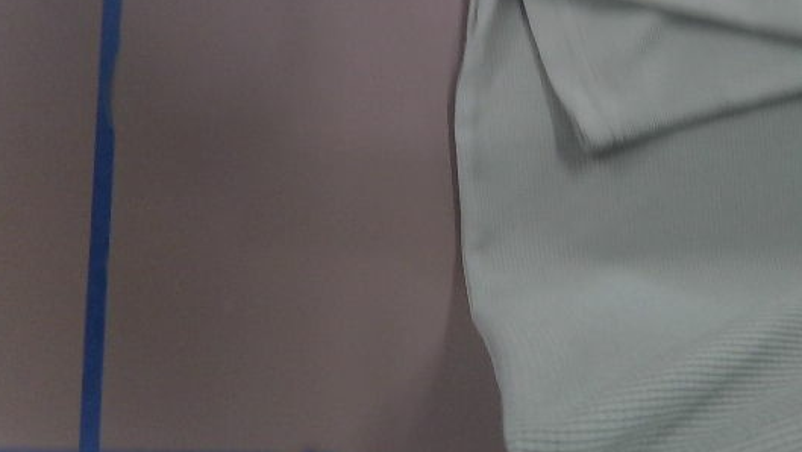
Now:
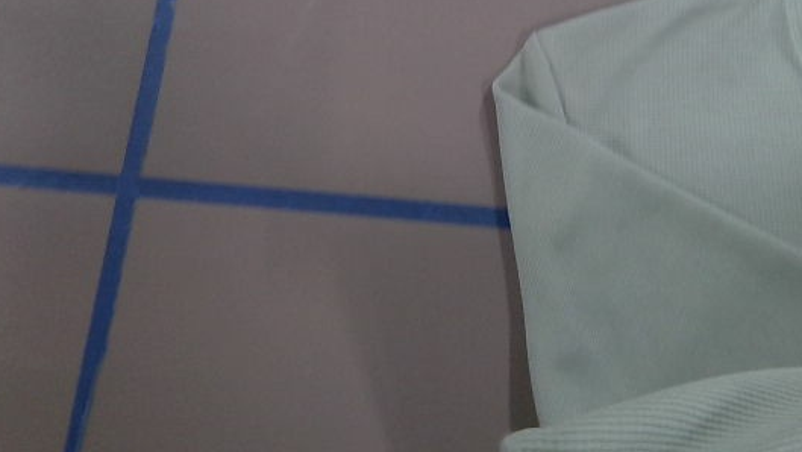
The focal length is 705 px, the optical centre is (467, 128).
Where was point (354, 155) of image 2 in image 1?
out of view
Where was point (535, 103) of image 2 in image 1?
out of view
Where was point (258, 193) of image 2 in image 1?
out of view
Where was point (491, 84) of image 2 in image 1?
out of view
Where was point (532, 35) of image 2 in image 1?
out of view
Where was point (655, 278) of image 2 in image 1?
out of view
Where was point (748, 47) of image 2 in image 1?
out of view
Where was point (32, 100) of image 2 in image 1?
out of view
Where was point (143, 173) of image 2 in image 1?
out of view
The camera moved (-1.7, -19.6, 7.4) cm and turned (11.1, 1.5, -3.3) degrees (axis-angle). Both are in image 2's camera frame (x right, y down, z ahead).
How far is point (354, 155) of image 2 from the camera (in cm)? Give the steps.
Same point in image 1: out of view, so can't triangulate
Depth by eye ≈ 34.3 cm
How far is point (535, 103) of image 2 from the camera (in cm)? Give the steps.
Same point in image 1: out of view, so can't triangulate
Depth by eye ≈ 35.4 cm
